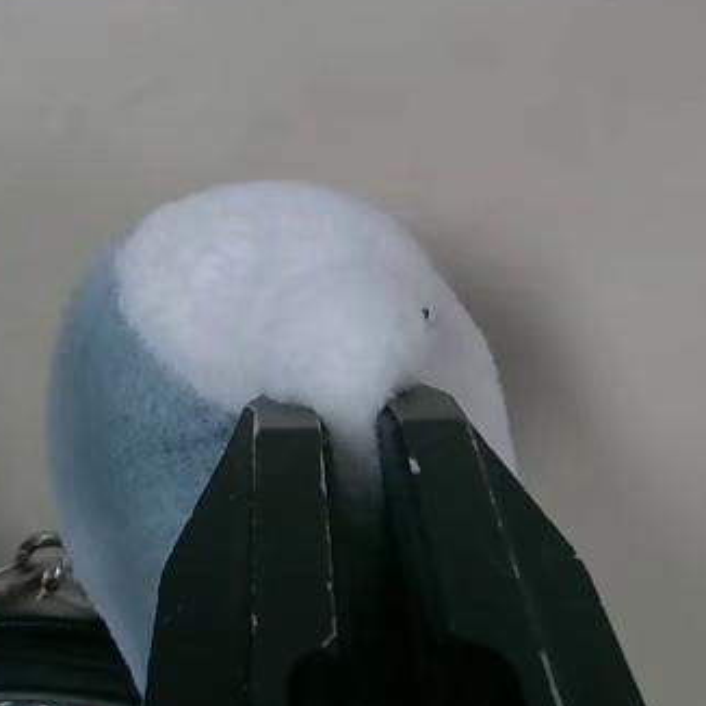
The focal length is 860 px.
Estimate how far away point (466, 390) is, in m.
0.108
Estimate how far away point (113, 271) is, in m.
0.111
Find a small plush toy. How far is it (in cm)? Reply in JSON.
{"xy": [282, 291], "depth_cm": 10.0}
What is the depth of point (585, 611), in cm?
6.4
